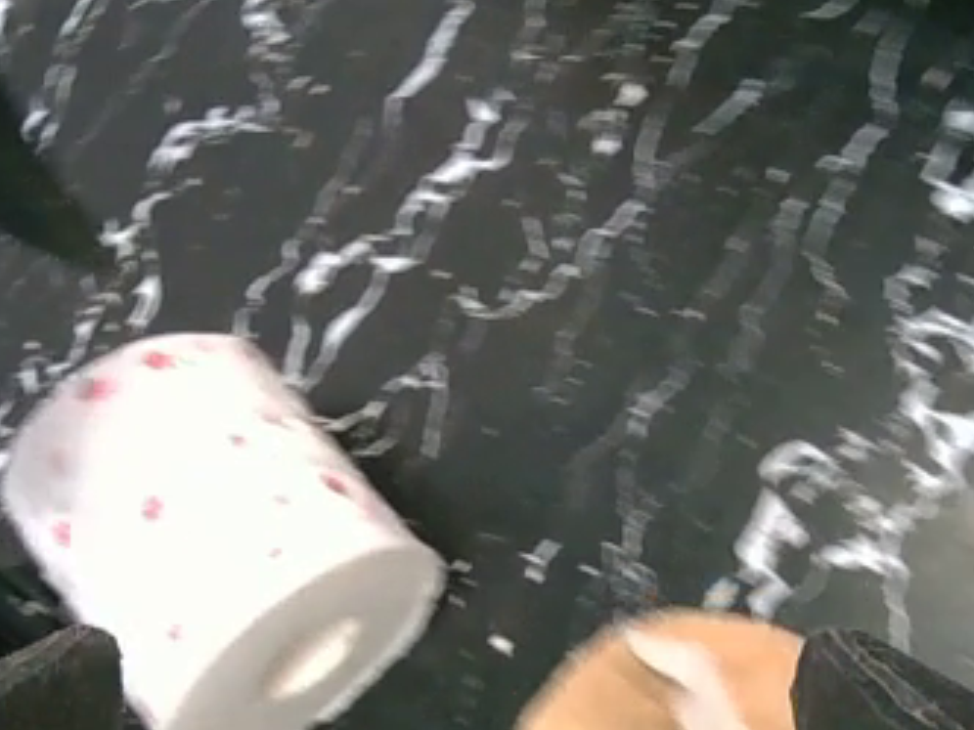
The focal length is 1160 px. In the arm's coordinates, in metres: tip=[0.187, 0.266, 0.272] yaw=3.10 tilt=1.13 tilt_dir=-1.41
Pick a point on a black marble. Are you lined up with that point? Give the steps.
Black marble: pixel (729, 244)
Going straight down, the gripper lands at: (706, 702)
Gap right in the image: about -0.009 m
Gap up in the image: about 0.171 m
Image right, in the arm's axes = (cos(yaw), sin(yaw)) = (cos(3.10), sin(3.10)) = (-0.999, 0.042)
Image up, in the arm's axes = (-sin(yaw), cos(yaw)) = (-0.042, -0.999)
Move = gap right * image right + gap up * image up = -0.009 * (-0.999, 0.042) + 0.171 * (-0.042, -0.999) = (0.002, -0.171) m
Target = tip + move = (0.187, 0.266) + (0.002, -0.171) = (0.189, 0.095) m
Distance to move = sqrt(0.002^2 + (-0.171)^2) = 0.171 m
Lined up (within 0.02 m)? 0.171 >= 0.02, so no
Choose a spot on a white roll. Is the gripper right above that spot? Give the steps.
White roll: pixel (180, 493)
Going straight down, the gripper lands at: (706, 702)
Gap right in the image: about -0.169 m
Gap up in the image: about 0.070 m
Image right, in the arm's axes = (cos(yaw), sin(yaw)) = (cos(3.10), sin(3.10)) = (-0.999, 0.042)
Image up, in the arm's axes = (-sin(yaw), cos(yaw)) = (-0.042, -0.999)
Move = gap right * image right + gap up * image up = -0.169 * (-0.999, 0.042) + 0.070 * (-0.042, -0.999) = (0.166, -0.077) m
Target = tip + move = (0.187, 0.266) + (0.166, -0.077) = (0.353, 0.189) m
Distance to move = sqrt(0.166^2 + (-0.077)^2) = 0.183 m
Lined up (within 0.02 m)? 0.183 >= 0.02, so no
